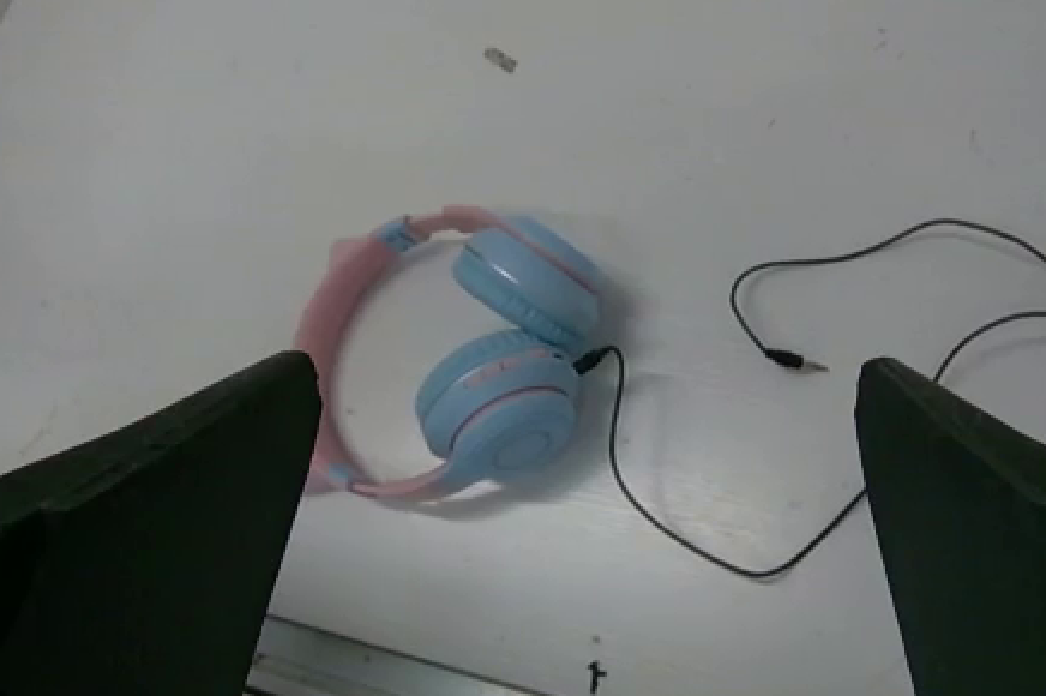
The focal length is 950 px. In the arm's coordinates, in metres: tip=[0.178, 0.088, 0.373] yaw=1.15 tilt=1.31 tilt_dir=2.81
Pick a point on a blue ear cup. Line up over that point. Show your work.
Blue ear cup: pixel (497, 272)
Spot straight below the gripper: (849, 585)
Offset right in the image ≈ -0.162 m
Offset up in the image ≈ 0.158 m
Image right, in the arm's axes = (cos(yaw), sin(yaw)) = (cos(1.15), sin(1.15)) = (0.408, 0.913)
Image up, in the arm's axes = (-sin(yaw), cos(yaw)) = (-0.913, 0.408)
Move = offset right * image right + offset up * image up = -0.162 * (0.408, 0.913) + 0.158 * (-0.913, 0.408) = (-0.210, -0.083) m
Target = tip + move = (0.178, 0.088) + (-0.210, -0.083) = (-0.032, 0.005) m
Length of the move = sqrt((-0.210)^2 + (-0.083)^2) = 0.226 m
Lined up before moving (within 0.02 m)? 0.226 >= 0.02, so no
